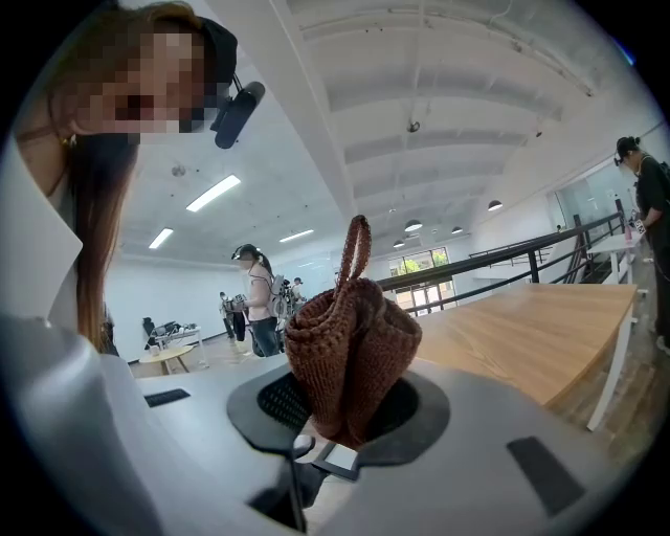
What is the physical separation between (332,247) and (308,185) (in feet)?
11.086

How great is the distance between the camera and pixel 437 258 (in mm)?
7775

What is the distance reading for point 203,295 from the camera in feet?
18.934

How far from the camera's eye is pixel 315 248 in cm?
734.1

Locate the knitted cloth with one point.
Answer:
(350, 344)

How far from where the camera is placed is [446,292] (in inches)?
325.81

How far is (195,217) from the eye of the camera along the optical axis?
3.789 m

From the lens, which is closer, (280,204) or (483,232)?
(280,204)

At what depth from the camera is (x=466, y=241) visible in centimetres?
757.5

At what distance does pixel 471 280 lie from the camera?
7898mm

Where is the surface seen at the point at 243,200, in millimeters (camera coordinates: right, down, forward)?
(-2775, -2017, 3974)

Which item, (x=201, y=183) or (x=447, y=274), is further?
(x=201, y=183)

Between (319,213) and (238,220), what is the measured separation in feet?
9.994

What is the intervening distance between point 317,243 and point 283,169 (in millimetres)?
4120

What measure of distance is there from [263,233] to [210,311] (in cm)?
433.2

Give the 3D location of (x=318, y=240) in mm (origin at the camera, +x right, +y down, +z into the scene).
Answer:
(-942, -1374, 7202)

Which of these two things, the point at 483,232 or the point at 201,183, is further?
the point at 483,232

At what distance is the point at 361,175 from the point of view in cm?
411.2
